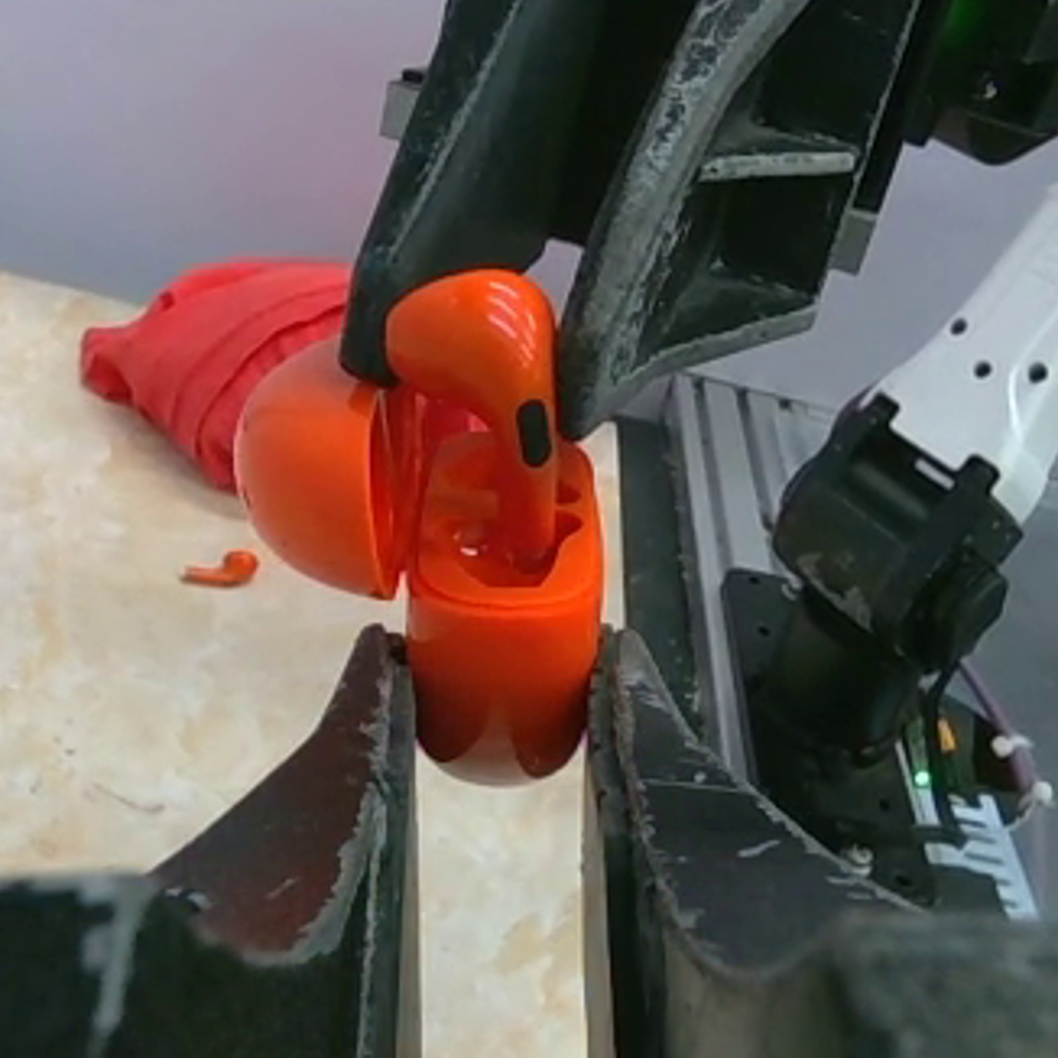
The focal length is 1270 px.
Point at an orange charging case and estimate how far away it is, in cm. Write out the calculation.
Pixel: (436, 488)
Edge pixels: (394, 391), (491, 782)
Span in the image = sqrt((491 - 394)**2 + (782 - 391)**2) = 403 px
Physical span ~ 4.2 cm
Distance from the camera = focal length * physical span / span in the image = 1270 * 4.2 / 403 = 13.2 cm
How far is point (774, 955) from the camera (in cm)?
6.6
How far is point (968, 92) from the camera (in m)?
0.281
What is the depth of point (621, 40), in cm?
16.1
